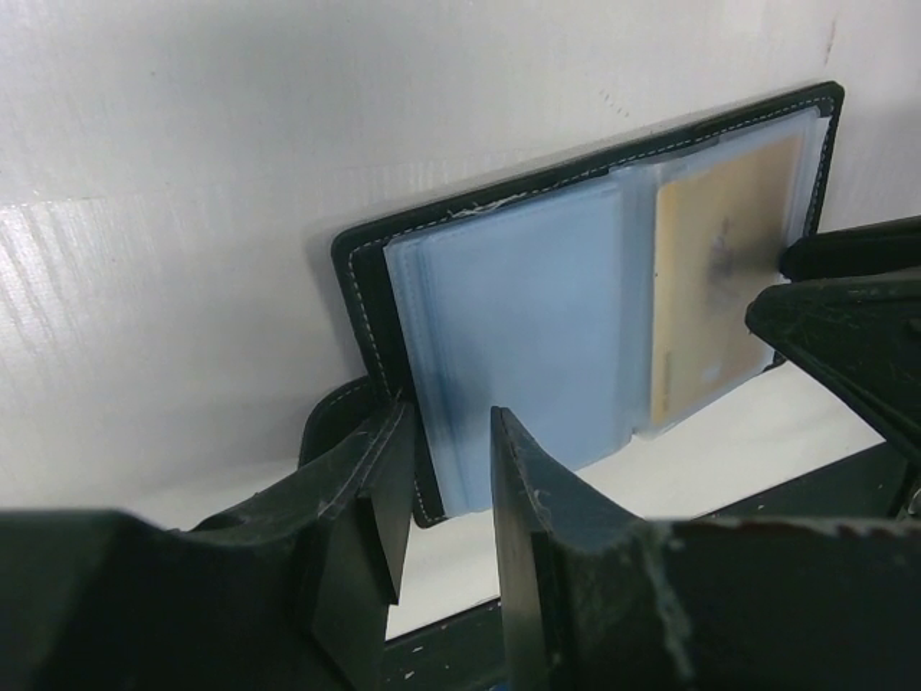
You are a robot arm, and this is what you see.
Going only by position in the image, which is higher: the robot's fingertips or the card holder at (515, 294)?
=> In the image, the card holder at (515, 294) appears higher than the robot's fingertips.
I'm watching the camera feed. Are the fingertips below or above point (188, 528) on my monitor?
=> In the picture, the fingertips are above point (188, 528).
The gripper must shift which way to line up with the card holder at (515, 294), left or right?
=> Right for the card holder at (515, 294).
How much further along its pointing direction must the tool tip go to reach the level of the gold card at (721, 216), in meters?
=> 0.052 m from the fingertips.
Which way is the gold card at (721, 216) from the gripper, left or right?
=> Easy: right.
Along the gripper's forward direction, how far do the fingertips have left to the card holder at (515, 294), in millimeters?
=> Approx. 23 mm.
